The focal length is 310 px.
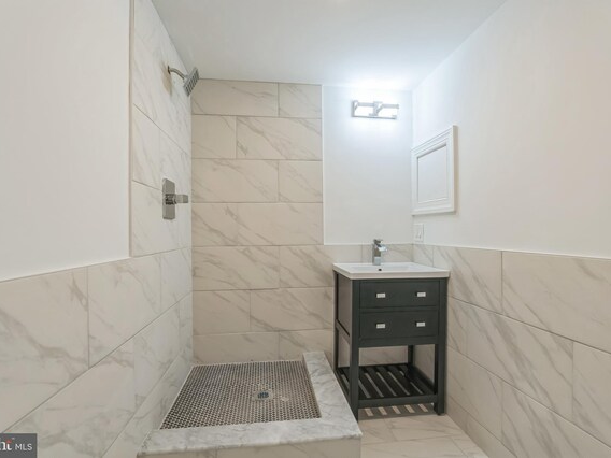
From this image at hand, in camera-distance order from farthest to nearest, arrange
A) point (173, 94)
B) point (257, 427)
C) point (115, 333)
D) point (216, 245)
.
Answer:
point (216, 245)
point (173, 94)
point (257, 427)
point (115, 333)

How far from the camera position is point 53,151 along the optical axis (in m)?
0.79

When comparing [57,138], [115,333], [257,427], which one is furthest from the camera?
[257,427]

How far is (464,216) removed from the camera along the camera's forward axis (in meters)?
1.76

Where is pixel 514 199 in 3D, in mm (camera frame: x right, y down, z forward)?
(951, -134, 1390)

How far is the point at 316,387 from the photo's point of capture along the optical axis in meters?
1.76

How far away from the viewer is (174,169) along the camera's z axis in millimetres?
1790

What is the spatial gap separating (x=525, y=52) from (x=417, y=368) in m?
2.00

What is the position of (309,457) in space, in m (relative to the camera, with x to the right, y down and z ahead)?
(0.02, 0.99, 1.33)

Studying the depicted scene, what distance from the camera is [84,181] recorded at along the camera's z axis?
0.92 metres

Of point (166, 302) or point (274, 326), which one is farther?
point (274, 326)

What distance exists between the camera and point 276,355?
224 centimetres

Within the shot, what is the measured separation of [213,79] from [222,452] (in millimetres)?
2230

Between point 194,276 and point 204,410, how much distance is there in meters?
0.86

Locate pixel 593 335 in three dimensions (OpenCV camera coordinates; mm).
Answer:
(961, 357, 1020)

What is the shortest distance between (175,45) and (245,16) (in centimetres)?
53

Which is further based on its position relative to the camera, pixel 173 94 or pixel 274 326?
pixel 274 326

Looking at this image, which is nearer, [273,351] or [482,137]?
[482,137]

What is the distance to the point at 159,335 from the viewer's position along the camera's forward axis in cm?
150

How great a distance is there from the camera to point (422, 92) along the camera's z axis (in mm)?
2224

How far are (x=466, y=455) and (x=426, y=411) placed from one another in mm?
376

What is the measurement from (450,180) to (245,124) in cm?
143

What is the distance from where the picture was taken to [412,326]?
5.96ft
